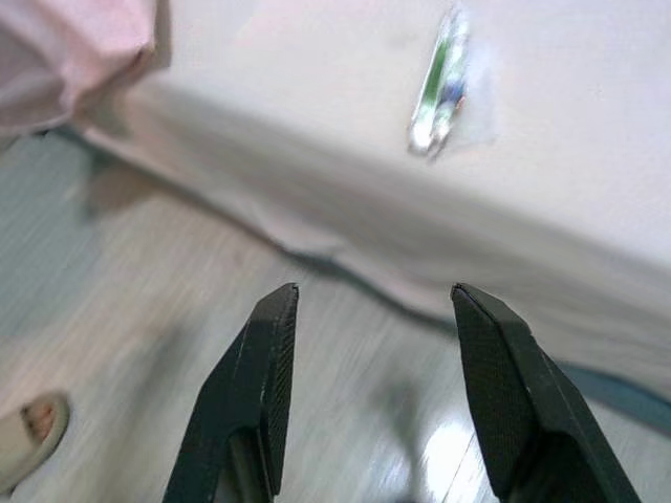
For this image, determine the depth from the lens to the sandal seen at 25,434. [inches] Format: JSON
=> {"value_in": 29.9}
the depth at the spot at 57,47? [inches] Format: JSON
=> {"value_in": 19.1}
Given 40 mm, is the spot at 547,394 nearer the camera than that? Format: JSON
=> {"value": false}
